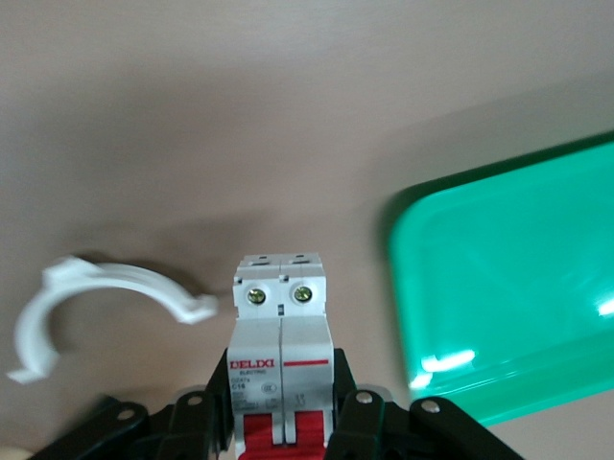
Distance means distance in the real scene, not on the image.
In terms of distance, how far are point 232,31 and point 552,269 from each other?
0.324m

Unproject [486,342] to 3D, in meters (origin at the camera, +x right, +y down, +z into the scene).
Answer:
(0.171, 0.107, 0.356)

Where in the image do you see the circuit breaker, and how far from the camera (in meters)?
(280,354), 0.128 meters

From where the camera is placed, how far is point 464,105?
256 millimetres

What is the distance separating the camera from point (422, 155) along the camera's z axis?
267 mm

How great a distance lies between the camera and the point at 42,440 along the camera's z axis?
32.3cm

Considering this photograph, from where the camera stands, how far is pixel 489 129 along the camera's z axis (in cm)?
26.7

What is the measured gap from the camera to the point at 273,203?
0.869ft

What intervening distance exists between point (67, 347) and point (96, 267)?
8.5 centimetres

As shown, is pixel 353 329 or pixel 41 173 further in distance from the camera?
pixel 353 329

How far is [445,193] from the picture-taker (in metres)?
0.252

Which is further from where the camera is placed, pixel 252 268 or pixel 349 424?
pixel 252 268

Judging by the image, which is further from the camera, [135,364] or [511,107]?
[135,364]

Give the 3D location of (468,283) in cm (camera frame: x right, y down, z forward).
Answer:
(13.9, 4.5, 32.2)

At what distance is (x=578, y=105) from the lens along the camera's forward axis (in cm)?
26.9

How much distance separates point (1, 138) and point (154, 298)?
14.0cm

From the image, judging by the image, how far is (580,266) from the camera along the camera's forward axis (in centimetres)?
33.4

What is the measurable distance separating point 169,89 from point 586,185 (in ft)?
1.057
